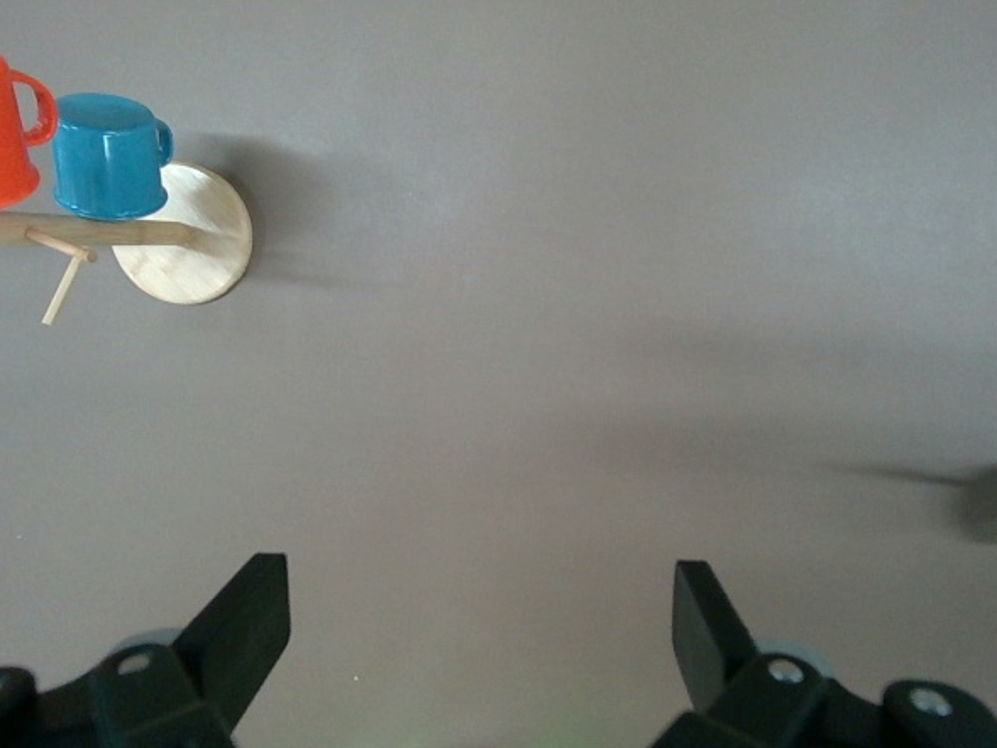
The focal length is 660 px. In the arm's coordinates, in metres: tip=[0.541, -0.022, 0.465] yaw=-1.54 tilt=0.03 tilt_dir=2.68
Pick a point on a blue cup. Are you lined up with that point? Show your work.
Blue cup: at (109, 146)
Spot straight below the gripper: (519, 359)
Gap right in the image ≈ -0.279 m
Gap up in the image ≈ 0.175 m
Image right, in the arm's axes = (cos(yaw), sin(yaw)) = (cos(-1.54), sin(-1.54)) = (0.031, -1.000)
Image up, in the arm's axes = (-sin(yaw), cos(yaw)) = (1.000, 0.031)
Move = gap right × image right + gap up × image up = -0.279 × (0.031, -1.000) + 0.175 × (1.000, 0.031) = (0.166, 0.284) m
Target = tip + move = (0.541, -0.022) + (0.166, 0.284) = (0.707, 0.262) m
Distance to move = √(0.166² + 0.284²) = 0.329 m
Lined up (within 0.02 m)? 0.329 ≥ 0.02, so no
